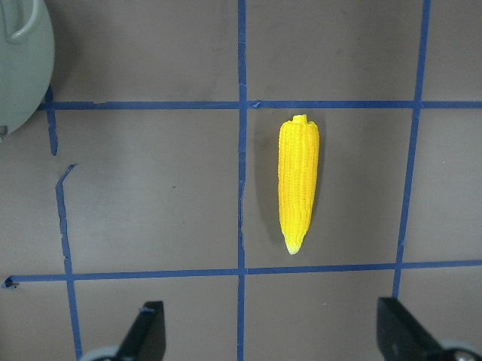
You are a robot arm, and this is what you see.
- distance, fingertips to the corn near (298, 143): 0.291 m
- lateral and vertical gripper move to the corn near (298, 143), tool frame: right 0.054 m, then up 0.077 m
